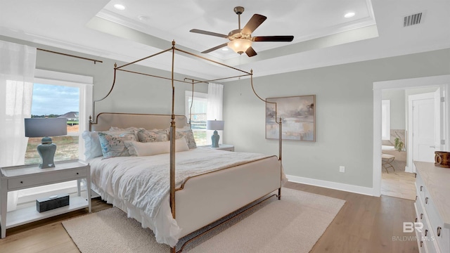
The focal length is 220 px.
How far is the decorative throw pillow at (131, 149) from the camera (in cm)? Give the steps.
Edges: (130, 140), (130, 155)
Real span ≈ 23.1 cm
Span in the image = 155 - 140 = 15 px
Distance = focal length × real span / span in the image = 220 × 23.1 / 15 = 338.8 cm
